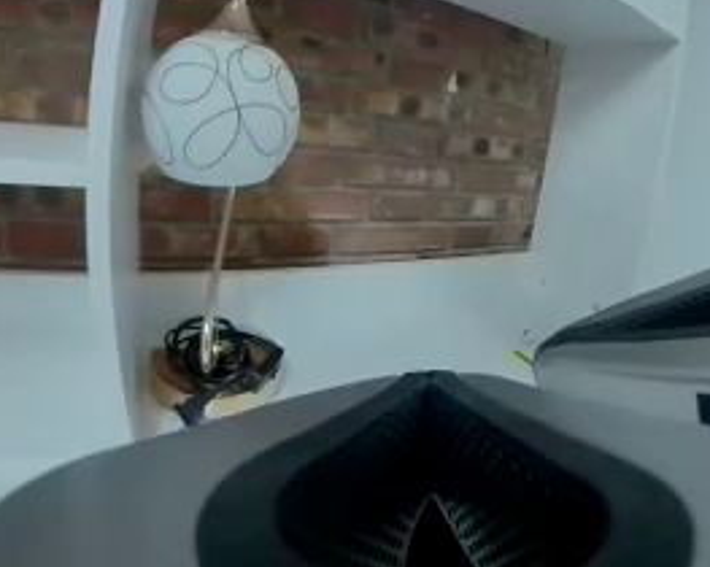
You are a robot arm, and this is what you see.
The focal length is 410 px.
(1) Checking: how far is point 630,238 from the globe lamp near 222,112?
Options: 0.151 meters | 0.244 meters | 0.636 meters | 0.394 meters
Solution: 0.636 meters
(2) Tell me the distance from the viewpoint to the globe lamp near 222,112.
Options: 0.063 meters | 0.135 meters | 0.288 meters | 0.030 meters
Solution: 0.288 meters
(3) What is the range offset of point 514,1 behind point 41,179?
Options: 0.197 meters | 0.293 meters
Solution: 0.197 meters
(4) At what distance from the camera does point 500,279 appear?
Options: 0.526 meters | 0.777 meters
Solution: 0.777 meters
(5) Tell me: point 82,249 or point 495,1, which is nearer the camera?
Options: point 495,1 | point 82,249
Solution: point 495,1
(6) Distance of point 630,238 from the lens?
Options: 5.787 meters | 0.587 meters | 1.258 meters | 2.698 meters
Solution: 0.587 meters
